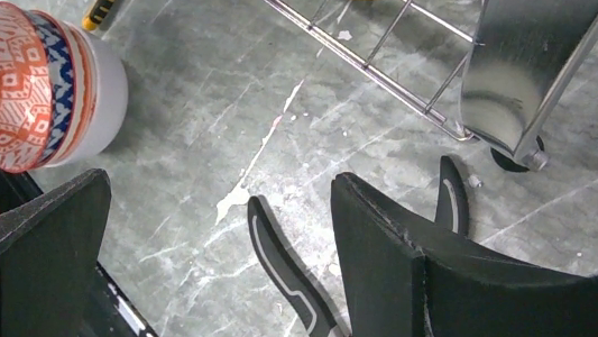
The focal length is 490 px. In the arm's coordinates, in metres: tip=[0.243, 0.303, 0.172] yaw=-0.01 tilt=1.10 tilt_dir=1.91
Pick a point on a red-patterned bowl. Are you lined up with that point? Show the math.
Red-patterned bowl: at (7, 83)
Going straight down, the gripper lands at: (385, 181)
Error right in the picture ≈ -0.274 m
Error up in the picture ≈ 0.075 m
Picture right, in the arm's axes = (cos(yaw), sin(yaw)) = (cos(-0.01), sin(-0.01)) = (1.000, -0.010)
Picture up, in the arm's axes = (-sin(yaw), cos(yaw)) = (0.010, 1.000)
Move = error right · picture right + error up · picture up = -0.274 · (1.000, -0.010) + 0.075 · (0.010, 1.000) = (-0.273, 0.078) m
Target = tip + move = (0.243, 0.303) + (-0.273, 0.078) = (-0.030, 0.381) m
Length of the move = √((-0.273)² + 0.078²) = 0.284 m
Lined up (within 0.02 m)? 0.284 ≥ 0.02, so no
